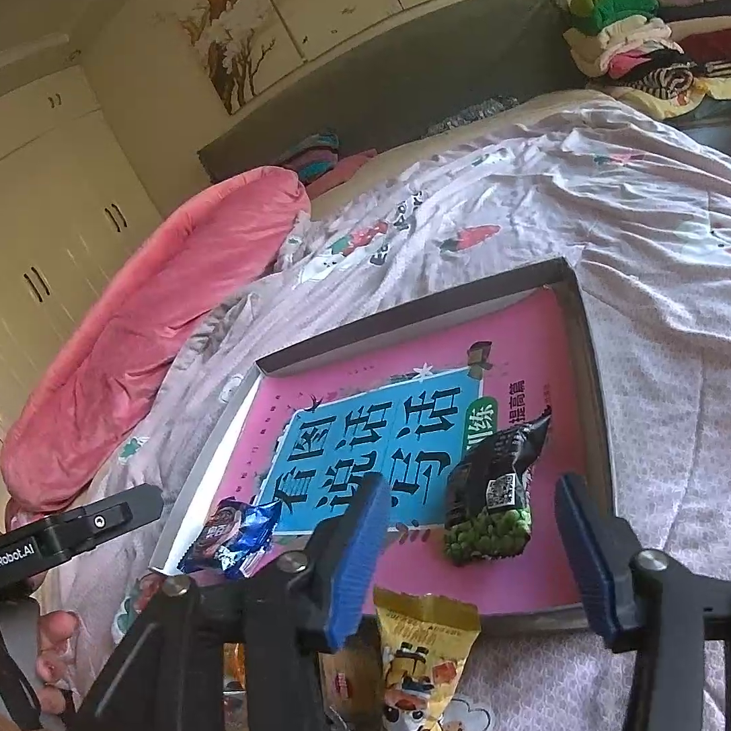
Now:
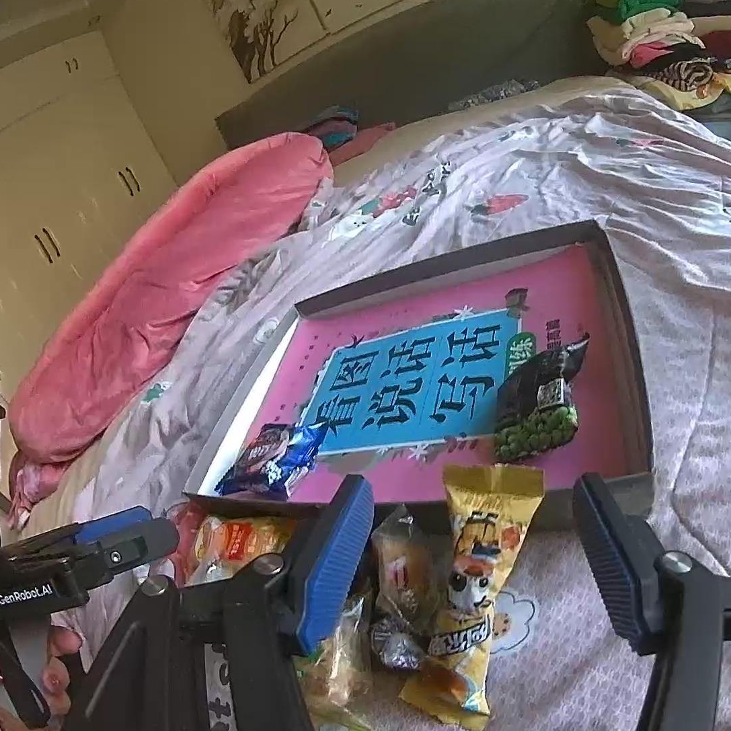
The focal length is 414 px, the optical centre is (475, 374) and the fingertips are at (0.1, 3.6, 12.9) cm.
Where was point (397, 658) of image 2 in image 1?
out of view
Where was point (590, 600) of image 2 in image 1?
[550, 713]
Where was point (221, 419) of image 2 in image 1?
[183, 491]
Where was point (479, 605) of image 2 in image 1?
out of view
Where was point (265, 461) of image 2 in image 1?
[218, 545]
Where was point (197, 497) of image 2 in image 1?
[162, 575]
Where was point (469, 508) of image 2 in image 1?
[398, 638]
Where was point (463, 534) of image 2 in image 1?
[391, 667]
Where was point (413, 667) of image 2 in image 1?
out of view
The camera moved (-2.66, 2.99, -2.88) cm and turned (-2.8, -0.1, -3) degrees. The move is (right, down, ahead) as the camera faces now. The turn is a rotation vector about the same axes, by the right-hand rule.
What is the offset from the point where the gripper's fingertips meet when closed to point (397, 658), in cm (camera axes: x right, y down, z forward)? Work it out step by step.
In image 1: out of view, so can't triangulate
Depth by eye: about 13.4 cm
Right of the camera: about -3.1 cm
Down from the camera: about 11.3 cm
Offset = (right, down, depth) - fingertips = (-3.1, 11.3, 13.4) - (0.1, 3.6, 12.9) = (-3.2, 7.7, 0.5) cm
Between the fingers? no
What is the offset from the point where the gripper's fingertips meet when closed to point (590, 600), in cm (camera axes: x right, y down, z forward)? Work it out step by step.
In image 1: (550, 713)
Lens distortion: too large to triangulate
Depth by eye: about 15.2 cm
Right of the camera: about 4.9 cm
Down from the camera: about 9.6 cm
Offset = (right, down, depth) - fingertips = (4.9, 9.6, 15.2) - (0.1, 3.6, 12.9) = (4.8, 6.0, 2.3) cm
Between the fingers? no
